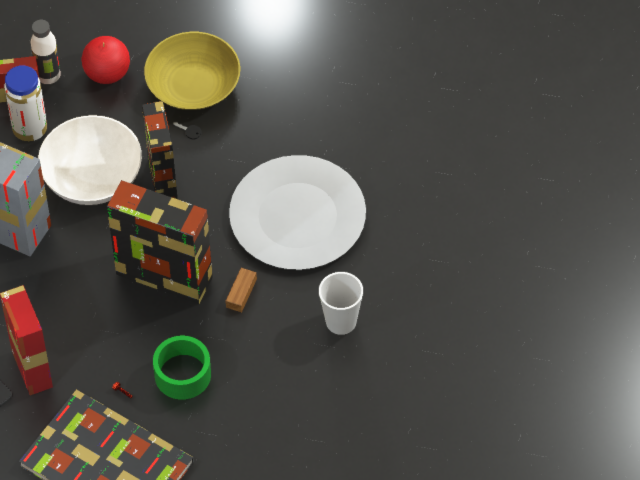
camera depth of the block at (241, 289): 4.47m.
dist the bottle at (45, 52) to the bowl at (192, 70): 0.27m.
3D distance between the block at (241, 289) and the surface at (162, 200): 0.23m.
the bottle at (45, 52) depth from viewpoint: 4.65m.
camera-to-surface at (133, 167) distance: 4.60m.
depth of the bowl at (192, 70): 4.74m.
